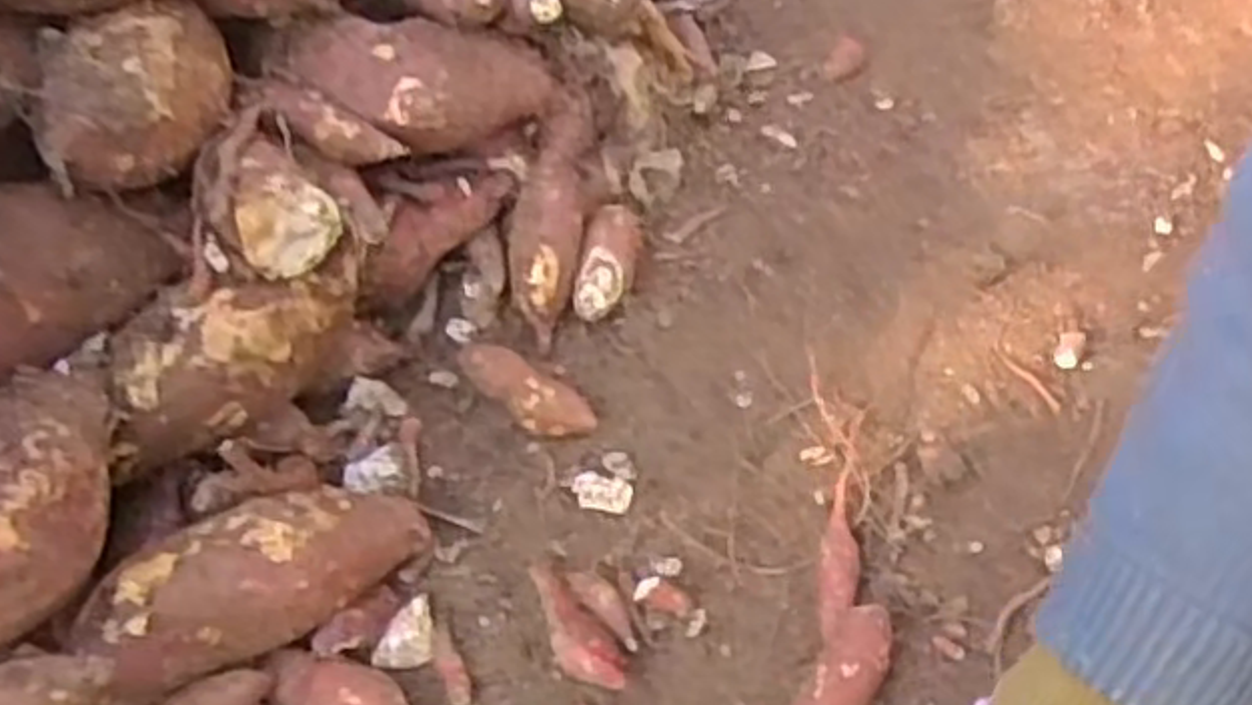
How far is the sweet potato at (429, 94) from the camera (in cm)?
63.3
